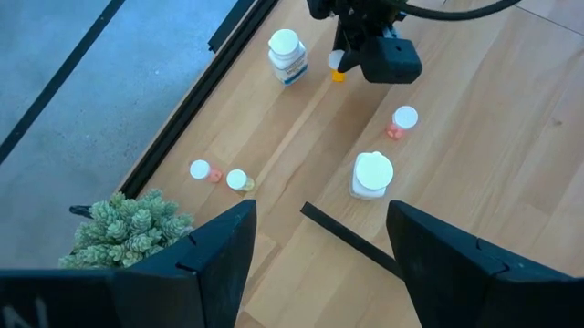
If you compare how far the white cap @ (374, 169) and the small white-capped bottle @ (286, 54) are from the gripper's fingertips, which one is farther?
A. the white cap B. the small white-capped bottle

B.

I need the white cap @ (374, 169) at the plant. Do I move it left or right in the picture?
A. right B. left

B.

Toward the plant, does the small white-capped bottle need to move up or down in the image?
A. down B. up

A.

